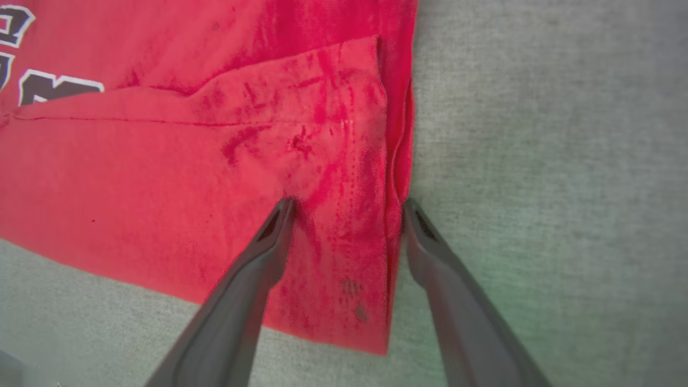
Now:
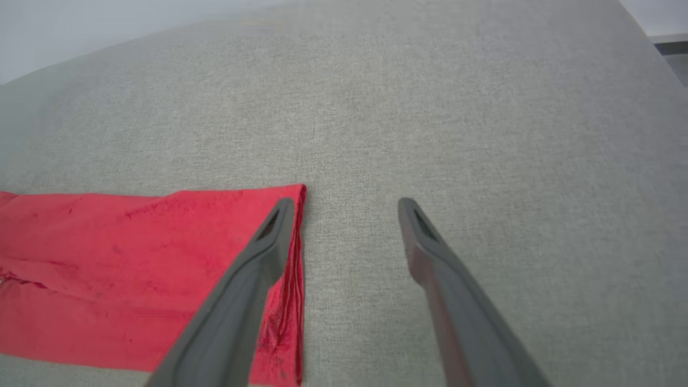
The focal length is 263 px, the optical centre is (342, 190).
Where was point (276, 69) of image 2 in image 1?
out of view
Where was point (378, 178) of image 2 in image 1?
[575, 90]
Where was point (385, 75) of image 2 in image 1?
out of view
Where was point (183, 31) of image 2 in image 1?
out of view
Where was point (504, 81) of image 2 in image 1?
out of view
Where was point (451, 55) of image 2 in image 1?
out of view
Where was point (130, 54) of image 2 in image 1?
out of view
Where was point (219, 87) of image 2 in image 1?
out of view
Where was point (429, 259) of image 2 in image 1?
on the gripper
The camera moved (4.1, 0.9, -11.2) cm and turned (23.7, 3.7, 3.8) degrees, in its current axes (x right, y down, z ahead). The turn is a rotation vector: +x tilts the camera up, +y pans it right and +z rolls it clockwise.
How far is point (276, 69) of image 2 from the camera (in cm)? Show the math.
In image 1: out of view, so can't triangulate
Estimated depth: about 27.6 cm
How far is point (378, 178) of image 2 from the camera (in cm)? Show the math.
In image 1: (575, 90)
Lens distortion: too large to triangulate
Estimated depth: about 20.5 cm
